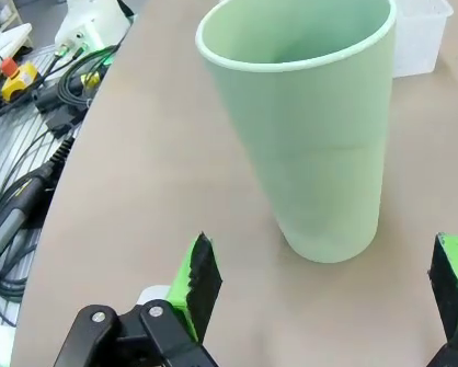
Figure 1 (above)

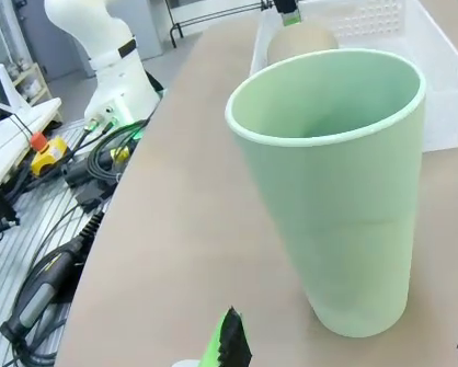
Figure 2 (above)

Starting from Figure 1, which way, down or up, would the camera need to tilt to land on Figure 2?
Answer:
Up
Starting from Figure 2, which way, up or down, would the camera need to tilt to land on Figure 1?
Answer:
Down
